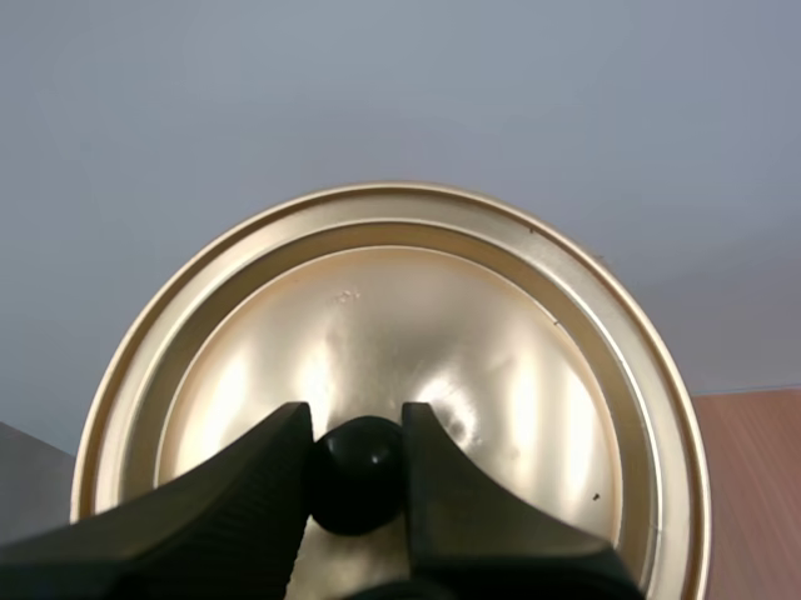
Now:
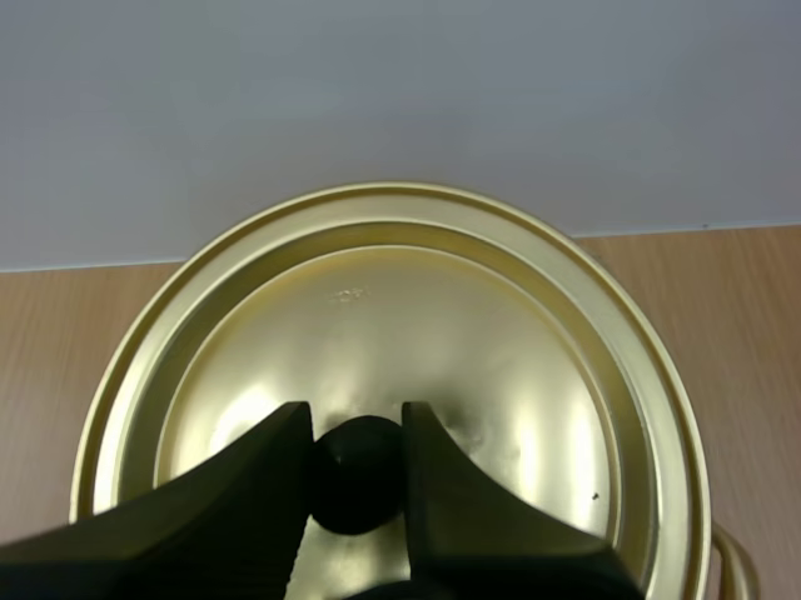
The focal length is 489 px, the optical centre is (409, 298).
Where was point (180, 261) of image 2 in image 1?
hidden
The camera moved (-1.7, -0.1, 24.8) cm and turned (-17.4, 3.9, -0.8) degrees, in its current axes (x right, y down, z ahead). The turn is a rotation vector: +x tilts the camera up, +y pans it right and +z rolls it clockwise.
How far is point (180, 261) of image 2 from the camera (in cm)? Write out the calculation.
Match in image 1: hidden, so can't triangulate
Estimated depth ≈ 28.8 cm
